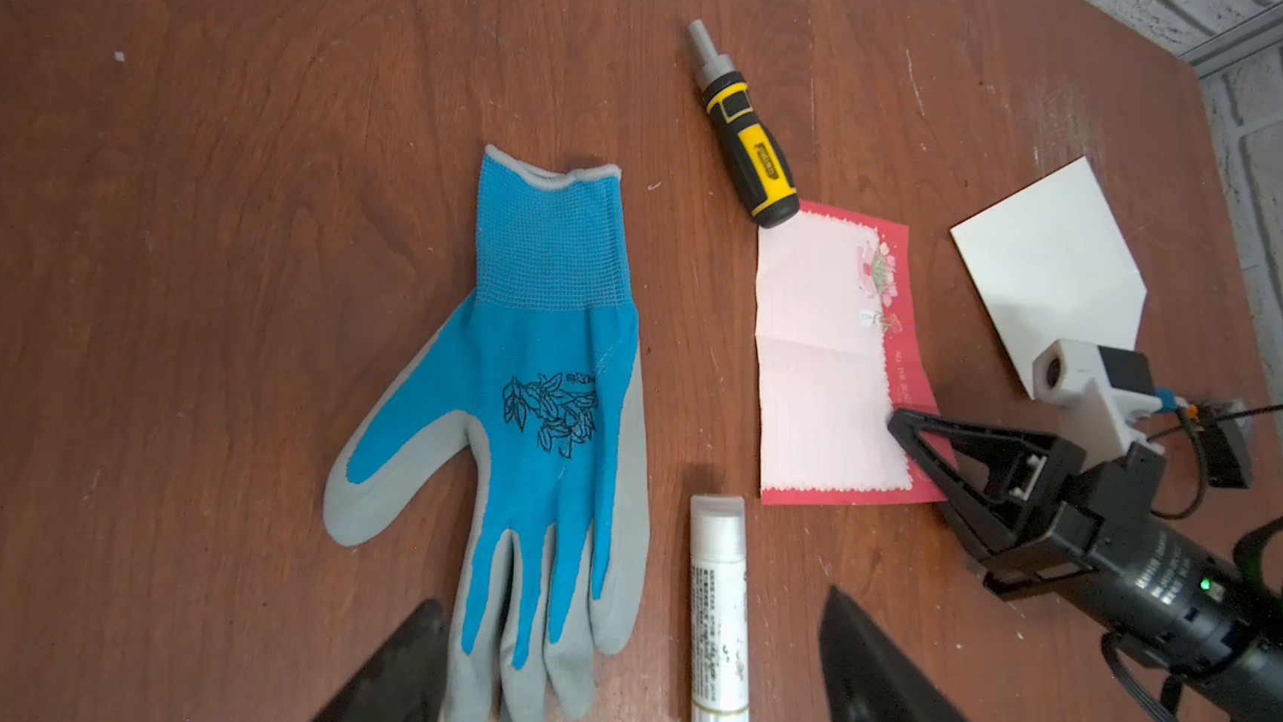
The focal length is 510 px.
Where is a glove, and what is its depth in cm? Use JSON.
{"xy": [553, 409], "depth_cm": 22.1}
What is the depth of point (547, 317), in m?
0.22
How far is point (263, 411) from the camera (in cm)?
18.9
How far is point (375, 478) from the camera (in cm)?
18.5
